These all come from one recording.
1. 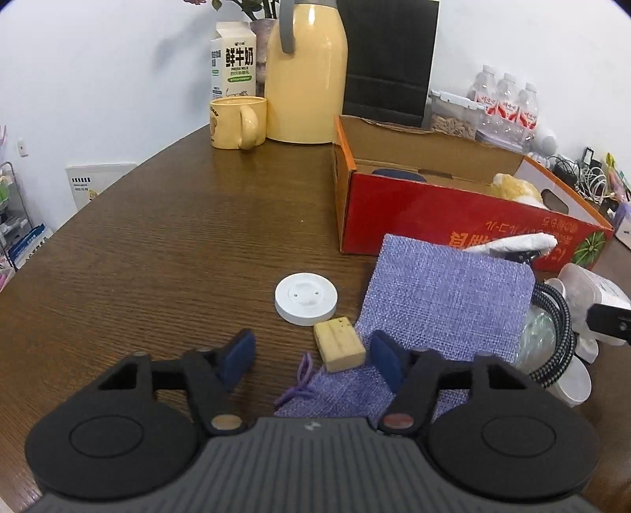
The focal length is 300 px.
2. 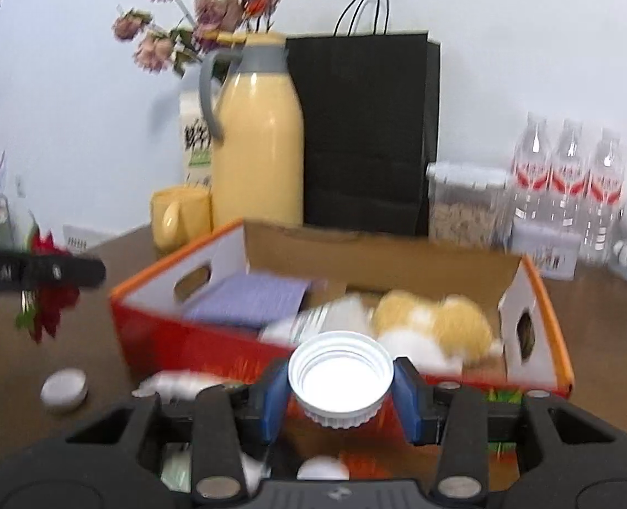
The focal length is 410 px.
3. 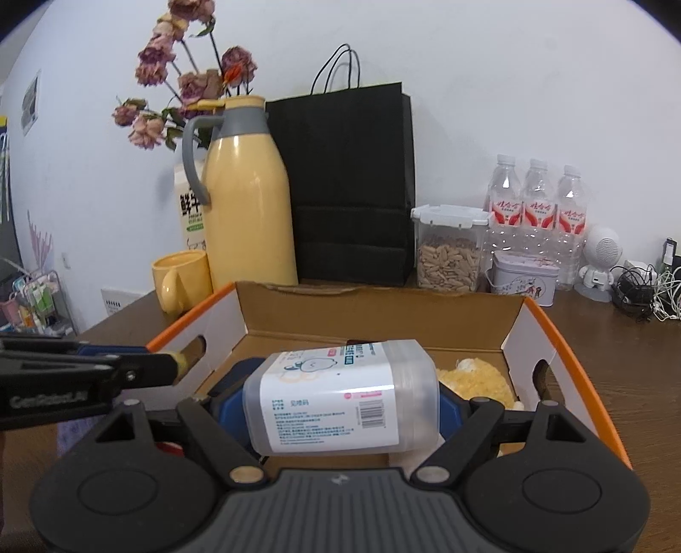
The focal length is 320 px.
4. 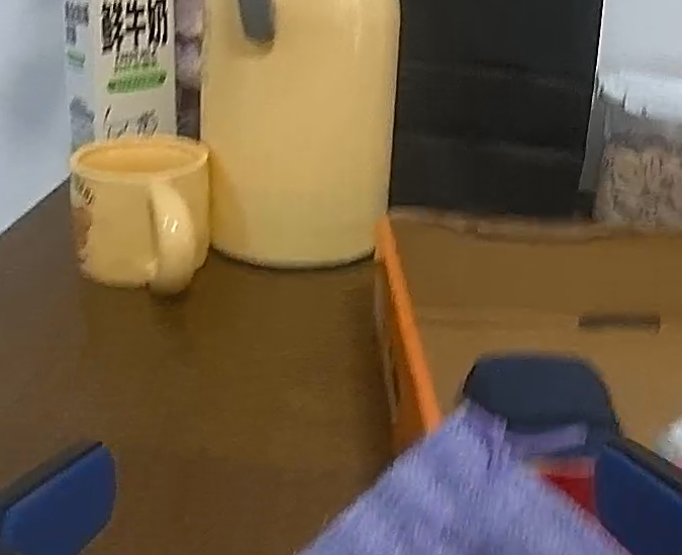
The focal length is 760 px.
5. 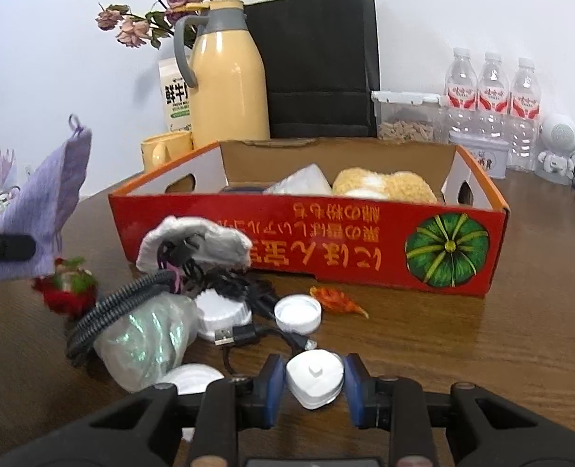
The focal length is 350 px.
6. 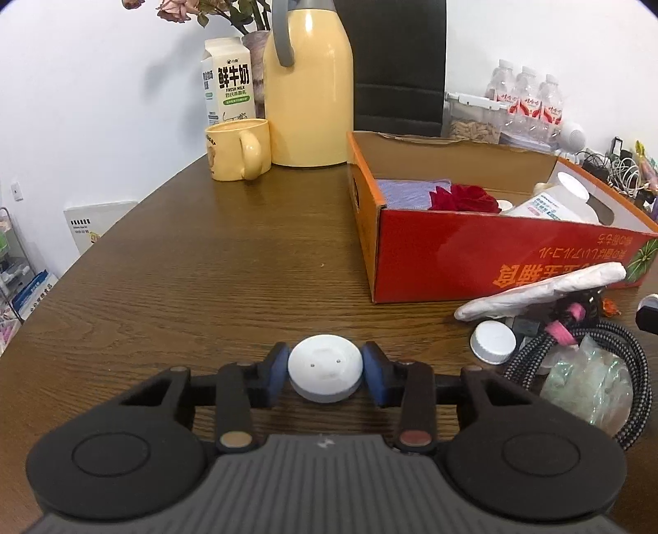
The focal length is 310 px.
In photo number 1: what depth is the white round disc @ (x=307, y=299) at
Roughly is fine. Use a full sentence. The range from the camera to the white round disc @ (x=307, y=299) is 19 centimetres.
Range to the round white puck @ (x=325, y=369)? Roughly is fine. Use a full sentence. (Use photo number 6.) Looking through the camera, the round white puck @ (x=325, y=369) is about 14 centimetres away.
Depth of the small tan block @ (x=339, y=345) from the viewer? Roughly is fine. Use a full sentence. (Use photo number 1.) The camera's distance to the small tan block @ (x=339, y=345) comes out to 15 centimetres.
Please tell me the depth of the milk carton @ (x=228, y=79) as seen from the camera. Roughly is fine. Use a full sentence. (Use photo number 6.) Seen from the camera, the milk carton @ (x=228, y=79) lies at a depth of 43 centimetres.
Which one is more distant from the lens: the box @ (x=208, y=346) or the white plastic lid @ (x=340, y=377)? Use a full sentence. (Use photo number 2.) Of the box @ (x=208, y=346) and the white plastic lid @ (x=340, y=377), the more distant from the viewpoint is the box.
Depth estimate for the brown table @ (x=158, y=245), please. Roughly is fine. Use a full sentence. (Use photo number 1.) The image puts the brown table @ (x=158, y=245) at a depth of 24 centimetres.
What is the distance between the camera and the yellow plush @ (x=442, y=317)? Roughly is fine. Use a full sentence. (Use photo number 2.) The yellow plush @ (x=442, y=317) sits 30 centimetres from the camera.
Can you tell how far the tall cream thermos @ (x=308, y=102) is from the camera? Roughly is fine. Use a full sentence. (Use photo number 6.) The tall cream thermos @ (x=308, y=102) is at a depth of 39 centimetres.
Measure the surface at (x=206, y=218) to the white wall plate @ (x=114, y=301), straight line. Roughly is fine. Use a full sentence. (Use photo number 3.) The white wall plate @ (x=114, y=301) lies at a distance from the surface at (x=206, y=218) of about 97 centimetres.
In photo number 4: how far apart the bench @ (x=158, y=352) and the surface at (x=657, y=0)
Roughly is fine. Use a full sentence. From the bench @ (x=158, y=352) to the surface at (x=657, y=0) it is 58 centimetres.
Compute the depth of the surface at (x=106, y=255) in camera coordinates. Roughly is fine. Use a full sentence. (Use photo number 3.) The surface at (x=106, y=255) sits 97 centimetres from the camera.
